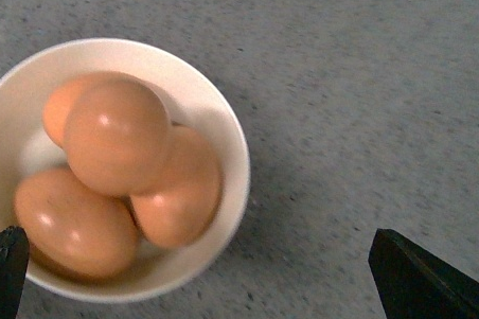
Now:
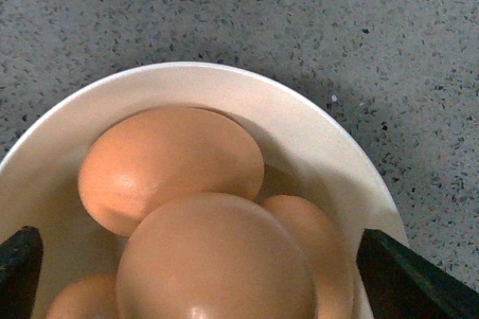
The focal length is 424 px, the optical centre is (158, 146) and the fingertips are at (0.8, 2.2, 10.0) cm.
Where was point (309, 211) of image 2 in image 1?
[190, 133]
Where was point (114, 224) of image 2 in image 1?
[59, 132]
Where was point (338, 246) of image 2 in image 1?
[208, 152]
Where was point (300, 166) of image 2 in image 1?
[187, 112]
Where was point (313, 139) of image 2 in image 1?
[190, 88]
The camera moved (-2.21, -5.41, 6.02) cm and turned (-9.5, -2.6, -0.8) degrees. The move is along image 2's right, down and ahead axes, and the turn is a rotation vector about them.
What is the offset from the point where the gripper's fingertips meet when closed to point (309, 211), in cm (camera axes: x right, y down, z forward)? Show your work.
Same point in image 1: (190, 133)
Lens distortion: small
With the camera's turn undone = (190, 133) rotated by (9.5, 2.6, 0.8) degrees = (211, 62)
Parallax in y = 62 − 211 = -149 px
Pixels from centre = 62 − 146 = -84 px
Depth = (focal length × move down − pixels from centre × move ahead) ÷ parallax = (424 × (-5.41) − (-84) × 6.02) ÷ (-149) = (-2293.84 − (-505.68)) ÷ (-149) = -1788.16 ÷ (-149) = 12.0 cm
Right of the camera = (x − centre x) × depth ÷ focal length = (309 − 158) × 12.0 ÷ 424 = 4.3 cm
Down from the camera = (y − centre y) × depth ÷ focal length = (211 − 146) × 12.0 ÷ 424 = 1.8 cm
Offset = (right, down, depth) − fingertips = (4.3, 1.8, 12.0) − (0.8, 2.2, 10.0) = (3.5, -0.4, 2.0) cm
If I closed now, would that point be between the fingertips? no
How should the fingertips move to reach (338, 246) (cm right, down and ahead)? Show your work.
Same point in image 1: (208, 152)
Lens distortion: small
With the camera's turn undone = (208, 152) rotated by (9.5, 2.6, 0.8) degrees = (229, 82)
Parallax in y = 82 − 246 = -164 px
Pixels from centre = 82 − 146 = -64 px
Depth = (focal length × move down − pixels from centre × move ahead) ÷ parallax = (424 × (-5.41) − (-64) × 6.02) ÷ (-164) = (-2293.84 − (-385.28)) ÷ (-164) = -1908.56 ÷ (-164) = 11.6 cm
Right of the camera = (x − centre x) × depth ÷ focal length = (338 − 158) × 11.6 ÷ 424 = 4.9 cm
Down from the camera = (y − centre y) × depth ÷ focal length = (246 − 146) × 11.6 ÷ 424 = 2.7 cm
Offset = (right, down, depth) − fingertips = (4.9, 2.7, 11.6) − (0.8, 2.2, 10.0) = (4.1, 0.5, 1.6) cm
If I closed now, would that point be between the fingertips? maybe
